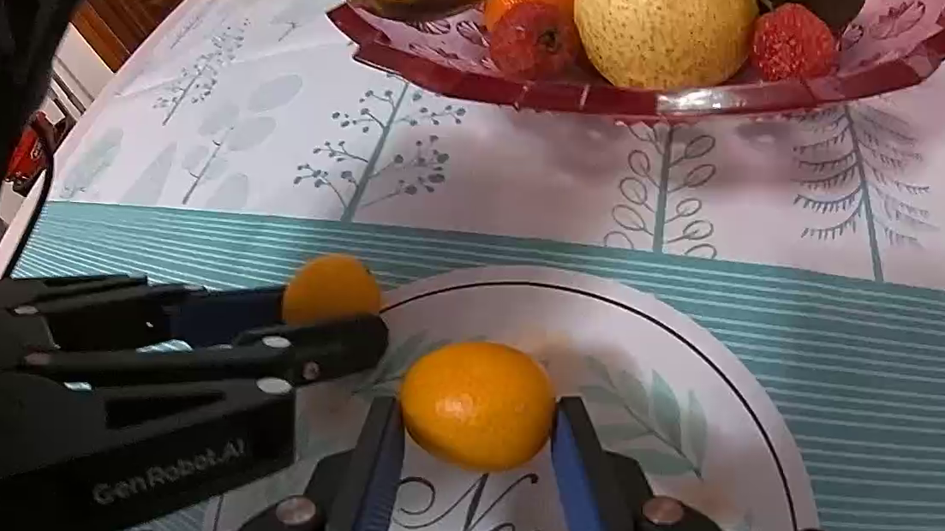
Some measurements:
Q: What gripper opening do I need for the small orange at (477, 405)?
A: 36 millimeters.
